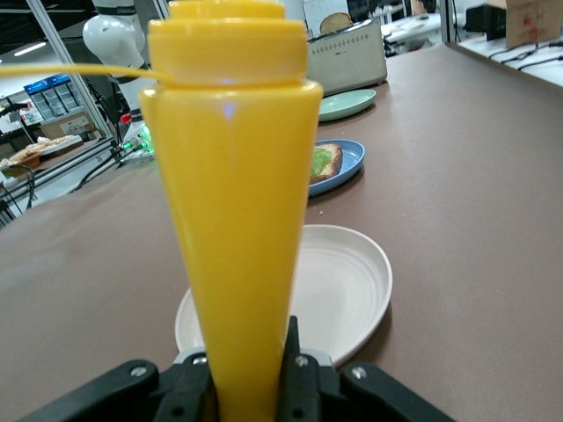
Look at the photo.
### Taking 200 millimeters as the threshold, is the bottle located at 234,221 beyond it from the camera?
No.

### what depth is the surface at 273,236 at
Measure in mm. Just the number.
77

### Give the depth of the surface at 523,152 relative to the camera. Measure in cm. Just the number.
44.0

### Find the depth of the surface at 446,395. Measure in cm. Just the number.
20.9

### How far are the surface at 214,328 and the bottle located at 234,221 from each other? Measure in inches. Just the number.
1.3

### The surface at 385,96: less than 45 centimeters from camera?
No.

